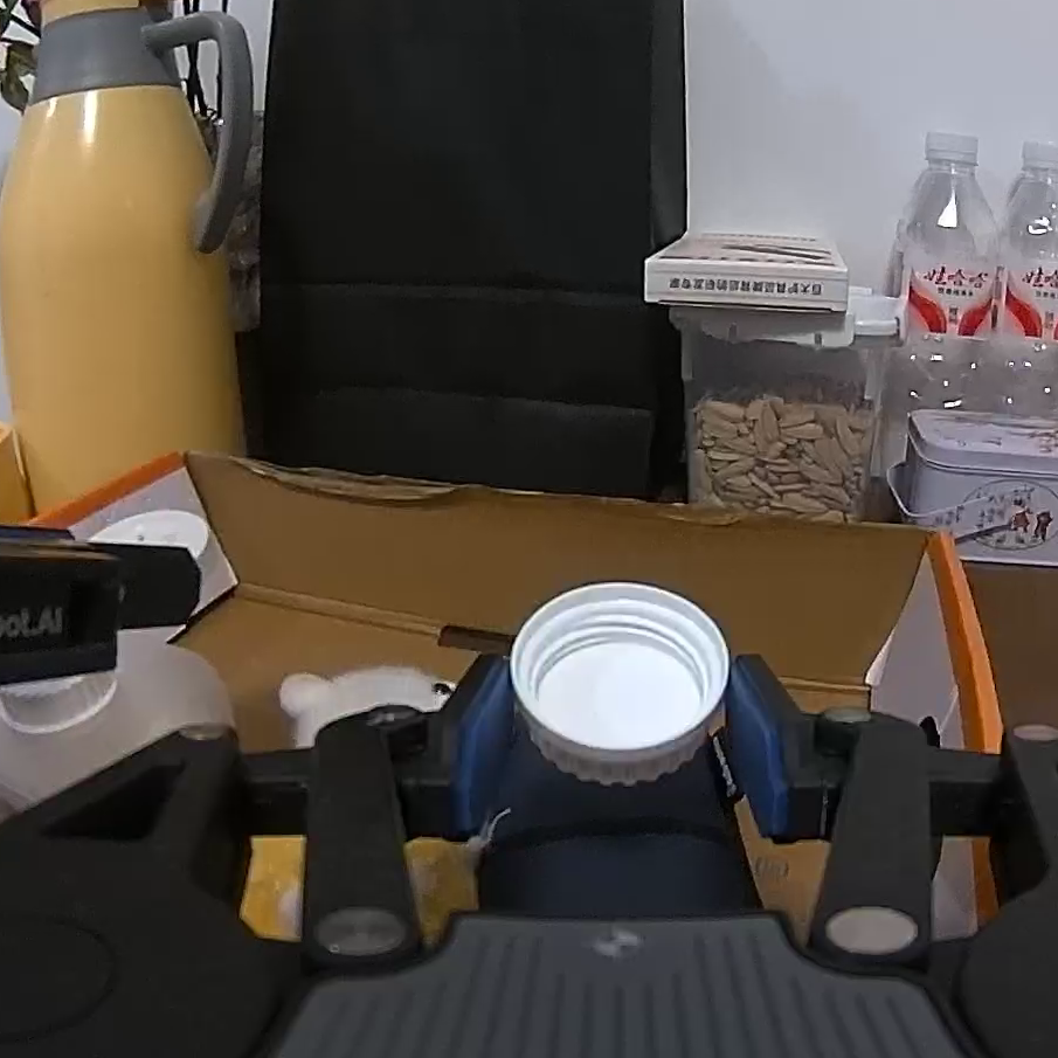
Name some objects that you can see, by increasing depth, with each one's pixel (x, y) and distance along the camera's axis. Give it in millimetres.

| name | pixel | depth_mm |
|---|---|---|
| white plush toy | [312, 702] | 227 |
| open cardboard box | [334, 573] | 364 |
| clear plastic food container | [782, 407] | 443 |
| clear water bottle | [942, 267] | 474 |

